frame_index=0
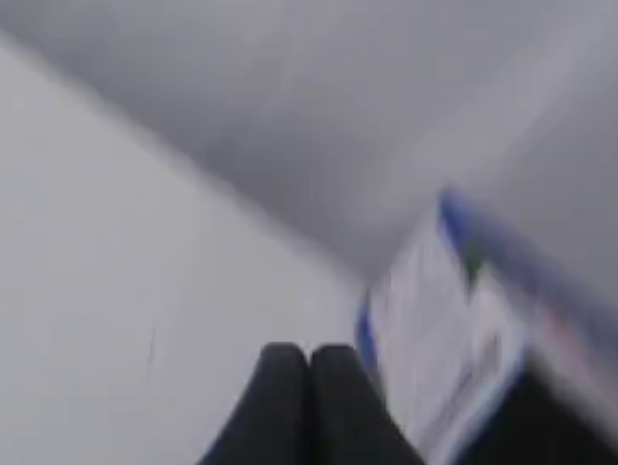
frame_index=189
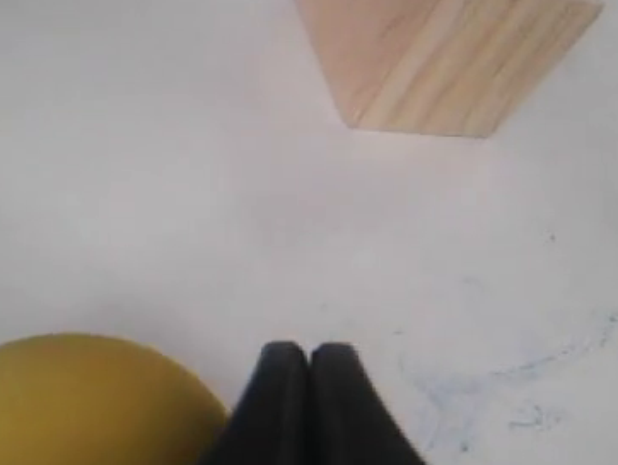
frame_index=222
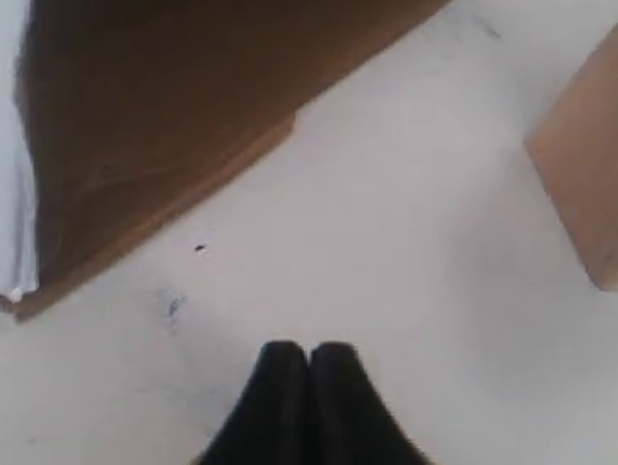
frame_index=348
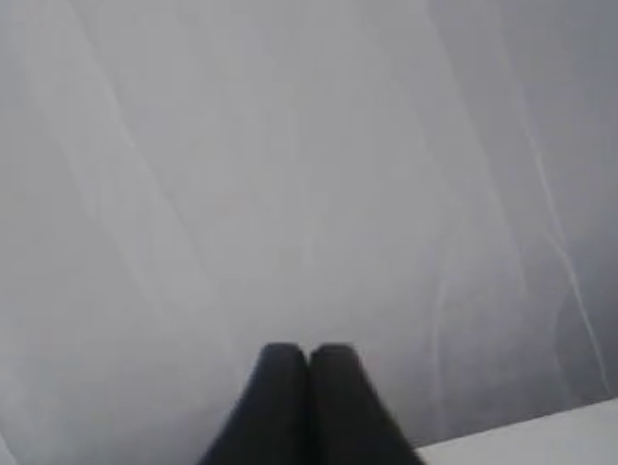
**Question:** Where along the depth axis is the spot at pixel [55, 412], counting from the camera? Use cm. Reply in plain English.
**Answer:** The z-distance from the camera to the spot at pixel [55, 412] is 72.5 cm.

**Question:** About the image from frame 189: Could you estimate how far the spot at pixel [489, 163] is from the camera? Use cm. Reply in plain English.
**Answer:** The spot at pixel [489, 163] has a depth from the camera of 27.0 cm.

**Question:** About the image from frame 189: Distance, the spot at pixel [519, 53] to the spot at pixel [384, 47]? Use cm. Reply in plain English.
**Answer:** In the real scene, the spot at pixel [519, 53] and the spot at pixel [384, 47] are separated by 4.0 cm, point to point.

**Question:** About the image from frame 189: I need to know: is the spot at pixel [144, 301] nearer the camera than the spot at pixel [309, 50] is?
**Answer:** Yes

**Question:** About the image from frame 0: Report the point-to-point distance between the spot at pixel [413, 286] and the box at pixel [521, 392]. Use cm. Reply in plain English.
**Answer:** The distance from the spot at pixel [413, 286] to the box at pixel [521, 392] is 13.5 cm.

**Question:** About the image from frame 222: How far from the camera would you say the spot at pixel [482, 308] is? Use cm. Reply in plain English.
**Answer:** The spot at pixel [482, 308] appears at a camera distance of 23.0 cm.

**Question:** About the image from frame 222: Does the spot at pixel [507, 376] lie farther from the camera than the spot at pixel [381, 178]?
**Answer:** No

